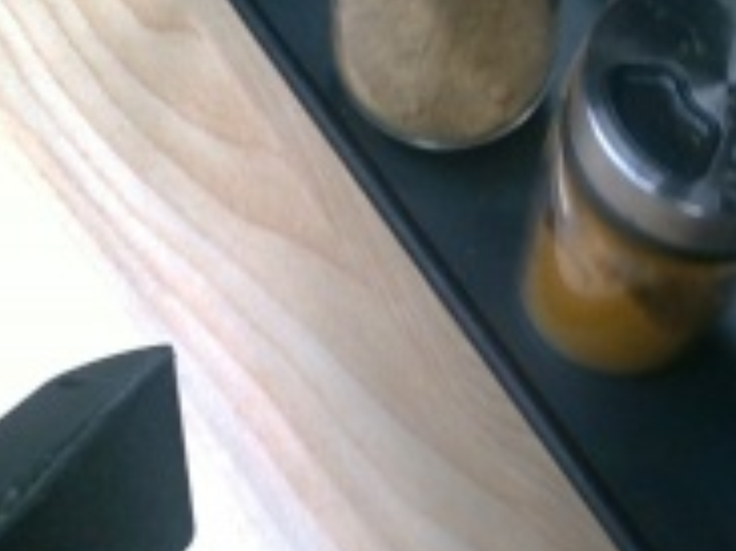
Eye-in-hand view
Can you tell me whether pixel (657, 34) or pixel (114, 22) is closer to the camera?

pixel (657, 34)

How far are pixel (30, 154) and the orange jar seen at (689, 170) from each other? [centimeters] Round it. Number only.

24

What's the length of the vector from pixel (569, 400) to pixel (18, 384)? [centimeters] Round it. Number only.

17

